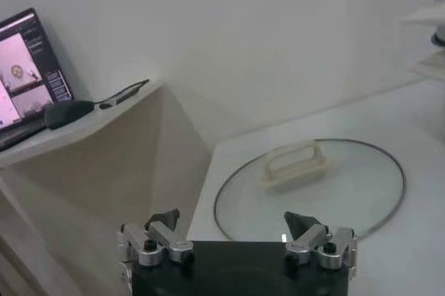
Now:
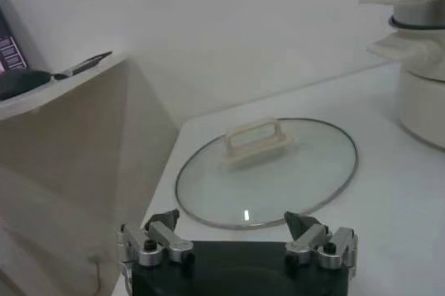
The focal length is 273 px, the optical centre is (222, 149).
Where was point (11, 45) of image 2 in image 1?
[59, 77]
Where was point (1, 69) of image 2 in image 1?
[49, 100]
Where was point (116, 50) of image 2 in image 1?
[153, 77]
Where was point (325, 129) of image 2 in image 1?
[366, 150]
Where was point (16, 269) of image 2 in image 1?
[56, 288]
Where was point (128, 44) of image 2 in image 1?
[163, 71]
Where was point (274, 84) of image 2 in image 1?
[306, 104]
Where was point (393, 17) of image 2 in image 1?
[436, 36]
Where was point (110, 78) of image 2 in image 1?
[146, 103]
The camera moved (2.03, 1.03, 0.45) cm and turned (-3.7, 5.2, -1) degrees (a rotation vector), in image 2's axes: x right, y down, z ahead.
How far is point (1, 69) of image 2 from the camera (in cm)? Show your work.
In image 1: (49, 100)
Lens distortion: small
Corrected for the turn = (49, 100) rotated by (3.7, -5.2, 1) degrees = (10, 74)
Disparity in x = 10 − 1 = 9 px, too small to triangulate
Estimated depth ≈ 63.1 cm
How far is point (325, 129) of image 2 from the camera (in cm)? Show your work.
In image 1: (366, 150)
Lens distortion: small
Corrected for the turn = (366, 150) rotated by (3.7, -5.2, 1) degrees = (336, 135)
Disparity in x = 336 − 325 = 11 px
Pixels from centre = 336 − 222 = 114 px
Depth = (focal length × move right − pixels from centre × move ahead) ÷ disparity = (273 × 2.03 − 114 × 0.45) ÷ 11 = (554.19 − 51.3) ÷ 11 = 502.89 ÷ 11 = 45.7 cm
